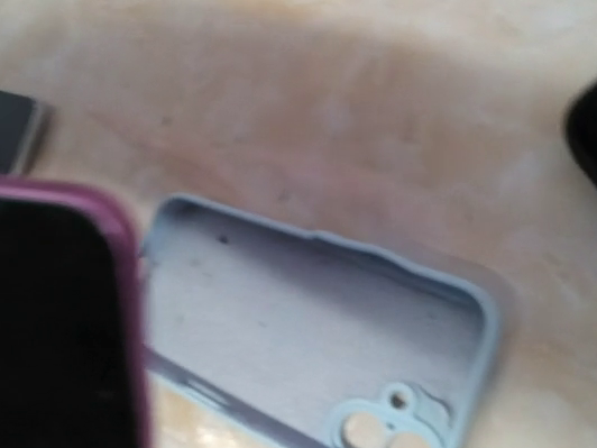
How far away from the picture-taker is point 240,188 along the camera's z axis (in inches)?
9.37

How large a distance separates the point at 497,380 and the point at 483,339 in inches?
0.53

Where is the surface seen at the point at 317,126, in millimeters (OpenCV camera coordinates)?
(7, -39, 225)

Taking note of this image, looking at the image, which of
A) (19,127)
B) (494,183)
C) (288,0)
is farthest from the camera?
(19,127)

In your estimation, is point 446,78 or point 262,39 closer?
point 446,78

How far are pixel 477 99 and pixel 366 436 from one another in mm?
122

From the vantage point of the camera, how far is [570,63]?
17.8 centimetres

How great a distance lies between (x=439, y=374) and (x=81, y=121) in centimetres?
23.6

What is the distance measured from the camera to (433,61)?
20.5cm

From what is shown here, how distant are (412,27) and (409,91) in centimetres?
2.7

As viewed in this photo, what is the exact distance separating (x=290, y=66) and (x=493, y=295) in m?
0.127

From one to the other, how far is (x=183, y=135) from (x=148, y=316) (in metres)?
0.084

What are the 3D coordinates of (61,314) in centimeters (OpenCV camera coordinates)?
(-4.5, 1.7, 10.4)

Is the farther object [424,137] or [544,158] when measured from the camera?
[424,137]

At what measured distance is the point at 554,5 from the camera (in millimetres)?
185

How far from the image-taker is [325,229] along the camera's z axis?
0.697ft

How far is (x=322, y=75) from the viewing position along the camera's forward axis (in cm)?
22.9

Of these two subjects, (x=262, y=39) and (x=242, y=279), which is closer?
(x=242, y=279)

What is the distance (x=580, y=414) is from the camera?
15.5cm

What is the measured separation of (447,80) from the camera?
20.1cm

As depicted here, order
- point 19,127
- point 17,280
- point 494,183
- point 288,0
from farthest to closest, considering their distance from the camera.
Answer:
point 19,127, point 288,0, point 494,183, point 17,280

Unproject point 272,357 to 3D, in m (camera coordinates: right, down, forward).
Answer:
(-0.010, 0.050, 0.213)

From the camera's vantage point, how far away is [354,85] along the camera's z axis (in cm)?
22.1
